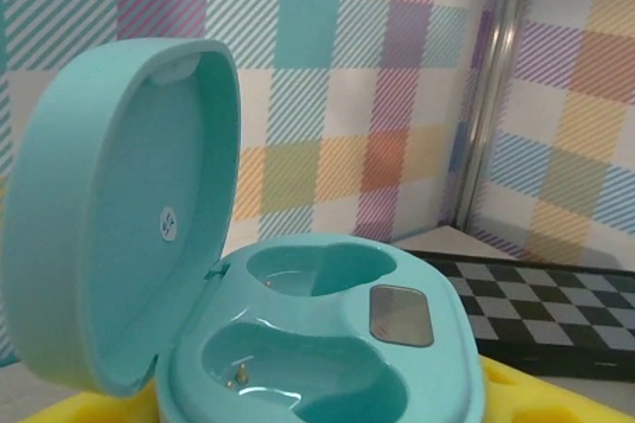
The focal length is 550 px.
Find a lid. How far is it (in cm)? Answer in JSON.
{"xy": [120, 223], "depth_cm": 7.2}
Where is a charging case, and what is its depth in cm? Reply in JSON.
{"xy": [327, 404], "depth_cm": 6.7}
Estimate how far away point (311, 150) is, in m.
0.684
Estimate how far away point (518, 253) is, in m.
0.906
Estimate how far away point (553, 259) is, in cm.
86.4
